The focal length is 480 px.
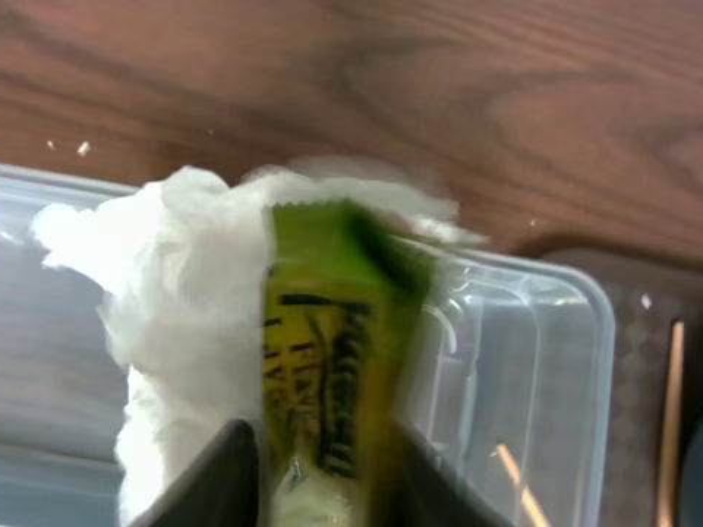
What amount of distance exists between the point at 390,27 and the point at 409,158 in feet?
0.266

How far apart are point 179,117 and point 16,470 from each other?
8.07 inches

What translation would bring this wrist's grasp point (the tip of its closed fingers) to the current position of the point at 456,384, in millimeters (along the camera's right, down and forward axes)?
(64, 31, 165)

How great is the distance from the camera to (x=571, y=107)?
295 mm

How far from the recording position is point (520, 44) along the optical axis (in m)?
0.295

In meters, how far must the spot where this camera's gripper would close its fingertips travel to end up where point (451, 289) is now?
0.182

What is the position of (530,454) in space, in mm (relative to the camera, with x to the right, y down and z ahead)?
(97, 104, 266)

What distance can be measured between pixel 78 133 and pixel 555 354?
0.260 metres

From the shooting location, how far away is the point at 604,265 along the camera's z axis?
283mm

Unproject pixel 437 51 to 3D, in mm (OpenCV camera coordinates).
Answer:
(50, -126, 287)

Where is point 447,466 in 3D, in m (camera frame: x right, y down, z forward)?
(0.050, 0.107, 0.254)

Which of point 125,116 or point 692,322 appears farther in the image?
point 692,322

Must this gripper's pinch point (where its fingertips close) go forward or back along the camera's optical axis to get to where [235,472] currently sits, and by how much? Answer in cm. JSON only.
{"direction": "back", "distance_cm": 2.7}

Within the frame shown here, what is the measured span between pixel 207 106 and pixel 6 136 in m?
0.112

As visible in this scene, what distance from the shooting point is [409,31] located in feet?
0.937

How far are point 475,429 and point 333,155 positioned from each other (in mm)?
169

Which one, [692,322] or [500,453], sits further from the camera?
[692,322]

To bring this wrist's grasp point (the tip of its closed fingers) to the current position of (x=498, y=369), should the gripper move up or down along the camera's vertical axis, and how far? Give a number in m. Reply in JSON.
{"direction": "down", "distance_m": 0.024}

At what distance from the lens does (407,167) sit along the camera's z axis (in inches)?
10.91

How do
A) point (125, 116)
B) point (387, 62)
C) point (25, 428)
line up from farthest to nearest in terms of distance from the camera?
point (387, 62)
point (125, 116)
point (25, 428)

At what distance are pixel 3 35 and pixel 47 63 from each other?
3.0cm

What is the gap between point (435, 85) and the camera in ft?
0.934

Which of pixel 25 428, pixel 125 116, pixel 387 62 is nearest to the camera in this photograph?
pixel 25 428

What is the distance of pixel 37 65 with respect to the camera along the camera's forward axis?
0.252 m

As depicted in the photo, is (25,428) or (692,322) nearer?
(25,428)

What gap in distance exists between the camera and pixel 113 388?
0.237 m

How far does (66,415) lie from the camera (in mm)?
233
